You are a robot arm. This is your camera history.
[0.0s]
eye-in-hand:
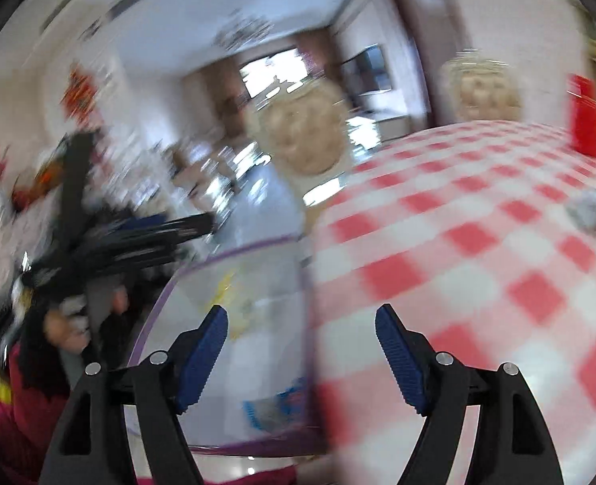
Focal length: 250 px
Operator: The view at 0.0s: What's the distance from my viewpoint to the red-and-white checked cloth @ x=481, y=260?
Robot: 21.0 centimetres or so.
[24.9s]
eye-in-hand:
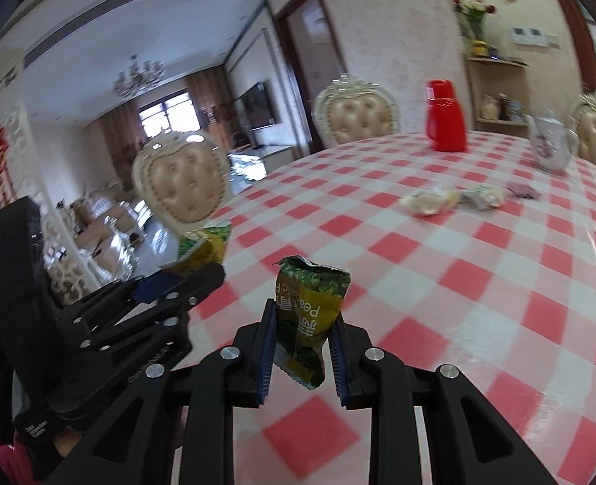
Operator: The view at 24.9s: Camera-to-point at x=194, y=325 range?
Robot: The camera is 28.3 centimetres from the point at x=194, y=325.
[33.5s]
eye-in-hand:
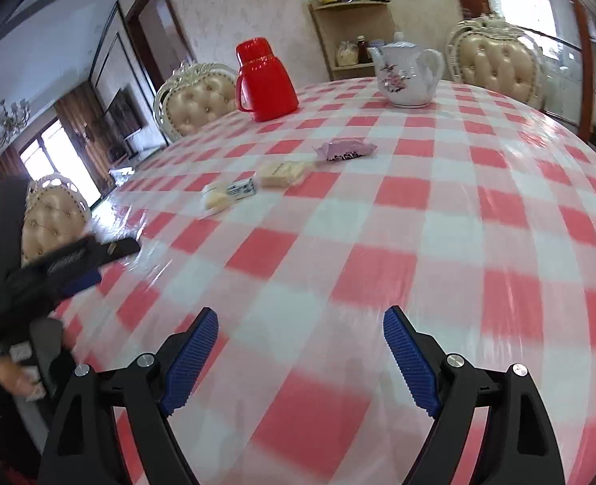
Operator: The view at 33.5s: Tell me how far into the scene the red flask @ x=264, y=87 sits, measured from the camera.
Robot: Estimated at 53.5 centimetres.
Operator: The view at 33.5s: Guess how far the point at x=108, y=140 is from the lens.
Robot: It's about 364.2 centimetres away.
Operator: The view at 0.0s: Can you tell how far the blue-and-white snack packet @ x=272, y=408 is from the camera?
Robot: 26.9 centimetres, roughly.
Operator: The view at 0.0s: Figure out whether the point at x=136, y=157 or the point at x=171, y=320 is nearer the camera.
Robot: Closer: the point at x=171, y=320
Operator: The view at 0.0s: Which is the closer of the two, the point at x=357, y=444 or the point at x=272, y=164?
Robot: It's the point at x=357, y=444.
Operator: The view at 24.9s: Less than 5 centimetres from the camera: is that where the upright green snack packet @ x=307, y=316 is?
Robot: no
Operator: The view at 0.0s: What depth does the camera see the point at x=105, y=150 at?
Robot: About 139.5 centimetres.
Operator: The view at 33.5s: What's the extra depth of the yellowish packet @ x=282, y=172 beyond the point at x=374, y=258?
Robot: The yellowish packet @ x=282, y=172 is farther by 11.6 centimetres.
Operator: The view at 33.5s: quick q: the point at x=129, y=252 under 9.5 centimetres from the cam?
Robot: no
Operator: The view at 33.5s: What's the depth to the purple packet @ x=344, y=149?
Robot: Close to 31.4 centimetres.
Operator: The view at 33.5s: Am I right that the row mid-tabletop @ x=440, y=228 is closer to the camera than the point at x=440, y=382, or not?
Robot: no
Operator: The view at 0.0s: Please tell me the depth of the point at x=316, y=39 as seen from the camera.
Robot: 398.6 centimetres from the camera.
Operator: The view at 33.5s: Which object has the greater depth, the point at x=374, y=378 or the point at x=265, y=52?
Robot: The farther one is the point at x=265, y=52.
